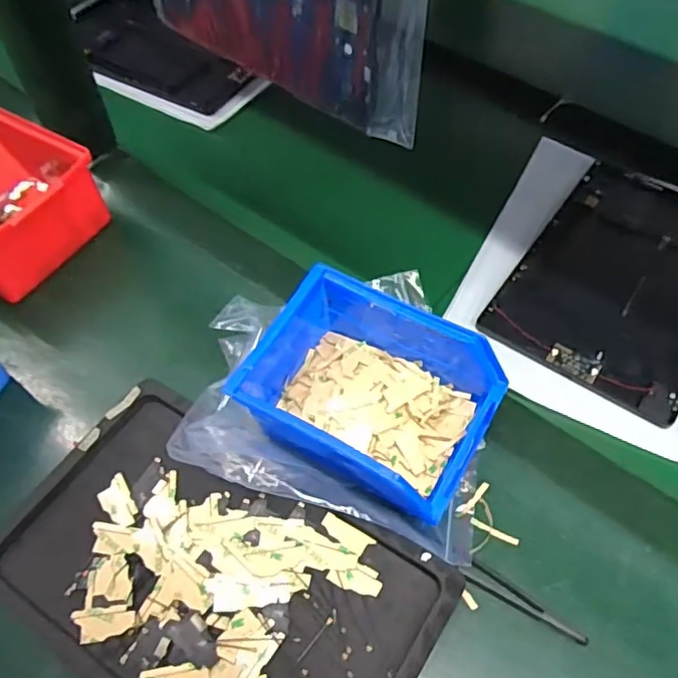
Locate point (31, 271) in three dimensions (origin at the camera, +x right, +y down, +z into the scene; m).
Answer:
(-0.243, -0.052, 0.471)

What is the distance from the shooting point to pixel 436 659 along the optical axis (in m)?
0.31

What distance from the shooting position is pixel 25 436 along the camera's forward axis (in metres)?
0.44

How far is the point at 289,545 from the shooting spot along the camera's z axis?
1.090 ft

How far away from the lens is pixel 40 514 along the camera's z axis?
36.0 cm

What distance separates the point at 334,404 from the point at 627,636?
0.22 metres

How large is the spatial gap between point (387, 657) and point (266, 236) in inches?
13.84

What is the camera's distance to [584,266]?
48.2 centimetres

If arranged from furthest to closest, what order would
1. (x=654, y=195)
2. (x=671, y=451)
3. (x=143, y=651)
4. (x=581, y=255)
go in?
(x=654, y=195), (x=581, y=255), (x=671, y=451), (x=143, y=651)

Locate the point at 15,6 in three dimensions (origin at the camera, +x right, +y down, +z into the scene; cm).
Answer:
(-22.1, -22.6, 42.7)

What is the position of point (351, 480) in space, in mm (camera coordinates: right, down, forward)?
(8, 91, 359)

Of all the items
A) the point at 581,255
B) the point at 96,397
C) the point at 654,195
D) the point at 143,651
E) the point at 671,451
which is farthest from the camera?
the point at 654,195

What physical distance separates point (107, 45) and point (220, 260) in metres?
0.37

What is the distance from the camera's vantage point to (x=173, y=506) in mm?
348

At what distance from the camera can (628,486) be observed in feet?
1.18

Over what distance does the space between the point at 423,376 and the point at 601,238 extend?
0.788 ft

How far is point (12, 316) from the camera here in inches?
18.77

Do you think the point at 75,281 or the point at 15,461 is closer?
the point at 15,461

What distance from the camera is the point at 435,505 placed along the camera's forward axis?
12.45 inches

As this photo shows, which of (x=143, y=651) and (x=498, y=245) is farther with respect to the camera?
(x=498, y=245)

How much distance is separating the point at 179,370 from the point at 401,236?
0.23m

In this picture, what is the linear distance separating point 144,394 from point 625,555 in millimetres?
326

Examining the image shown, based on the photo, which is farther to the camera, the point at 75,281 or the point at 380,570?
the point at 75,281
